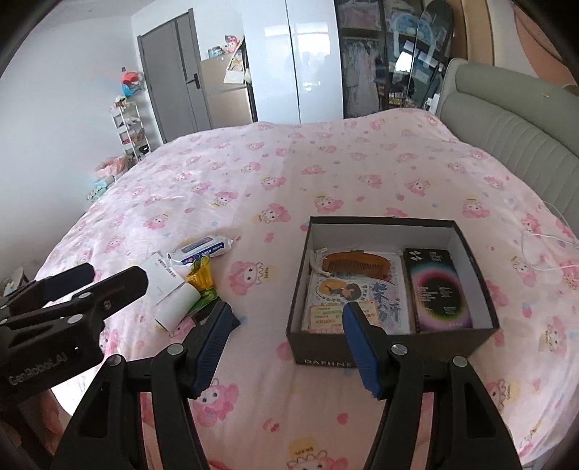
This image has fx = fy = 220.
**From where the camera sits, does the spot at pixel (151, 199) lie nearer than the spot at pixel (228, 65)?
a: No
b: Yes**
b

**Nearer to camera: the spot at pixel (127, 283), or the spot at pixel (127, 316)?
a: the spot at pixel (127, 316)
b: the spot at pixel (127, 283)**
b

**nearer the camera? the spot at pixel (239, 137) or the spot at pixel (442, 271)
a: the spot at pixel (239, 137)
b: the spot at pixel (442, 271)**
b

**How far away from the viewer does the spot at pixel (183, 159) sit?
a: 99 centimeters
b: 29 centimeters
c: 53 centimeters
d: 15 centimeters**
a

